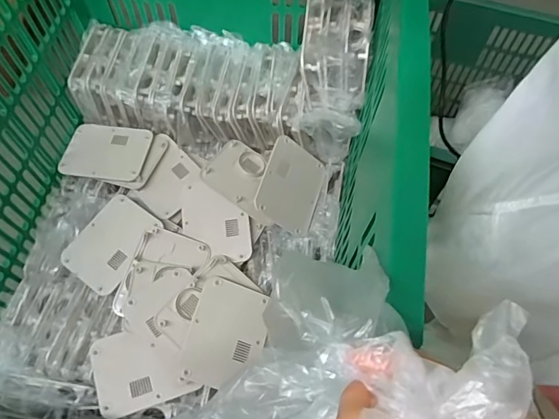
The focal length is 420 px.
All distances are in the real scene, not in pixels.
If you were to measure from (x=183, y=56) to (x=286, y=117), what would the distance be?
20.1 cm

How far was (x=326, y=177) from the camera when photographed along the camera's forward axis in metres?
0.642

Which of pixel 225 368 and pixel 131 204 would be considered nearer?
pixel 225 368

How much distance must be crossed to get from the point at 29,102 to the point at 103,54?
14.4 centimetres

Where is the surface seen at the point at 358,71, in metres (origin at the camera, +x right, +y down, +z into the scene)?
(0.091, -0.161, 0.502)

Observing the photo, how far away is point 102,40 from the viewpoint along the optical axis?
2.118 feet

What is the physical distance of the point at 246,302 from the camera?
1.745 ft

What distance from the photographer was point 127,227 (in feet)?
1.902

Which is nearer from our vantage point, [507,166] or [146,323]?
[507,166]

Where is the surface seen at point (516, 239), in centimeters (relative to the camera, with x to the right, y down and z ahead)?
(14.8, 1.9, 26.8)

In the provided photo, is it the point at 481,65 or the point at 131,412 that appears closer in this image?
the point at 131,412

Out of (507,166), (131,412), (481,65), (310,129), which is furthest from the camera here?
(481,65)

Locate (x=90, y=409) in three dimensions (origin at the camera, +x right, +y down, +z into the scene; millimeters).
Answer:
(-226, 239, 482)

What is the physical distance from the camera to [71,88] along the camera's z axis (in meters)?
0.618

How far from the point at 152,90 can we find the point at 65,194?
8.19 inches

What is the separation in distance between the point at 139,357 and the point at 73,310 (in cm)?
11.5

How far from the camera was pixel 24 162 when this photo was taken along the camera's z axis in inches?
21.51

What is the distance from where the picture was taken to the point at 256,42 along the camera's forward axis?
653 mm

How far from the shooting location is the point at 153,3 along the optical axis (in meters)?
0.626

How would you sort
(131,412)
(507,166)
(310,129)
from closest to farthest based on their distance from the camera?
(507,166), (131,412), (310,129)

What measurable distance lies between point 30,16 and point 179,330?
1.453ft

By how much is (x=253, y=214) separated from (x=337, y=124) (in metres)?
0.161

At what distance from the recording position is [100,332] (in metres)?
0.536
